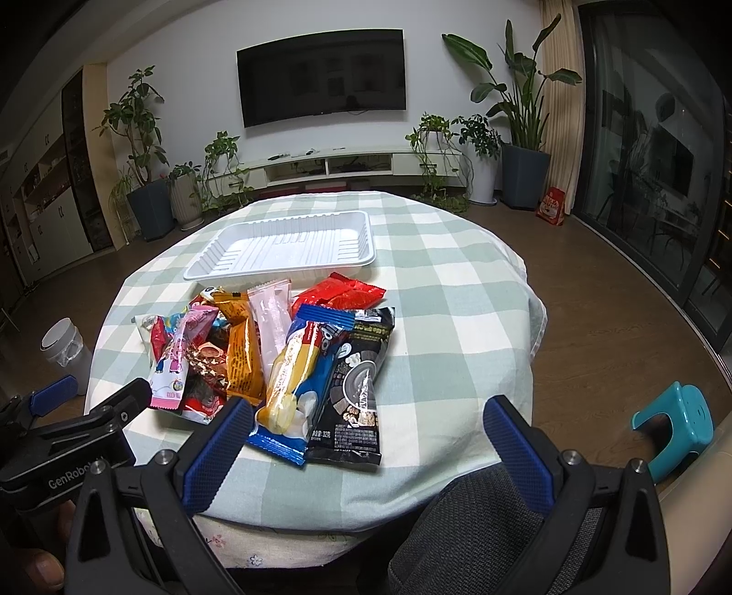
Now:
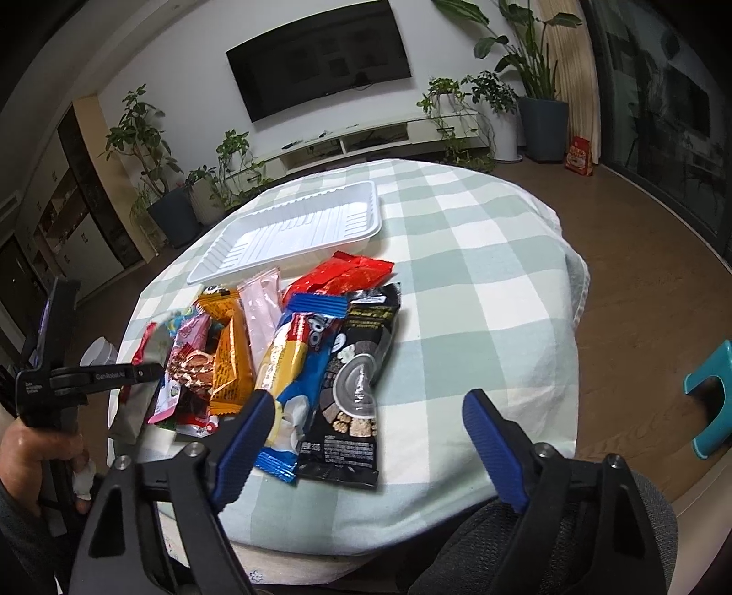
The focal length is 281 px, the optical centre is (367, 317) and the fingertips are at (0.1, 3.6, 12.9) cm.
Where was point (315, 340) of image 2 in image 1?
[325, 346]
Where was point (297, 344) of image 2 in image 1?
[311, 348]
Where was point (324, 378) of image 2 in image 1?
[333, 378]
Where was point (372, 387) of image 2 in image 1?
[372, 389]
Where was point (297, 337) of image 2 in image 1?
[311, 341]
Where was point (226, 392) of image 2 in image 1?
[241, 384]
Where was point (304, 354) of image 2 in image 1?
[316, 356]
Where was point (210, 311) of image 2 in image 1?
[224, 309]
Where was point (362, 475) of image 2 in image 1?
[367, 458]
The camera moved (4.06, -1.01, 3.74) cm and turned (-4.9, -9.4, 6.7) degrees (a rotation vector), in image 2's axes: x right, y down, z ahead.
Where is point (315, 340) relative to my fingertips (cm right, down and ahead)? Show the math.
Same point in image 1: (325, 346)
Lens distortion: small
Corrected for the turn = (325, 346) rotated by (4.9, 9.4, -6.7) degrees = (374, 324)
Shift in x = 374 - 315 = 59 px
Pixels from centre = 374 - 367 = 7 px
Depth = (focal length * move right - pixels from centre * move ahead) / shift = (281 * 4.06 - 7 * 3.74) / 59 = (1140.86 - 26.18) / 59 = 1114.68 / 59 = 18.9 cm
Right of the camera = (x - centre x) * depth / focal length = (315 - 367) * 18.9 / 281 = -3.5 cm
Down from the camera = (y - centre y) * depth / focal length = (340 - 317) * 18.9 / 281 = 1.5 cm
From the fingertips = (right, down, depth) - fingertips = (-3.5, 1.5, 18.9) - (0.1, 3.6, 12.9) = (-3.6, -2.1, 6.0) cm
If I closed now, would that point be between the fingertips? no
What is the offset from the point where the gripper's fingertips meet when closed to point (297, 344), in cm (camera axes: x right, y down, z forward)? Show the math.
Same point in image 1: (311, 348)
Lens distortion: small
Corrected for the turn = (311, 348) rotated by (4.9, 9.4, -6.7) degrees = (360, 327)
Shift in x = 360 - 297 = 63 px
Pixels from centre = 360 - 367 = -7 px
Depth = (focal length * move right - pixels from centre * move ahead) / shift = (281 * 4.06 - (-7) * 3.74) / 63 = (1140.86 - (-26.18)) / 63 = 1167.04 / 63 = 18.5 cm
Right of the camera = (x - centre x) * depth / focal length = (297 - 367) * 18.5 / 281 = -4.6 cm
Down from the camera = (y - centre y) * depth / focal length = (344 - 317) * 18.5 / 281 = 1.8 cm
From the fingertips = (right, down, depth) - fingertips = (-4.6, 1.8, 18.5) - (0.1, 3.6, 12.9) = (-4.7, -1.8, 5.6) cm
If I closed now, would that point be between the fingertips? no
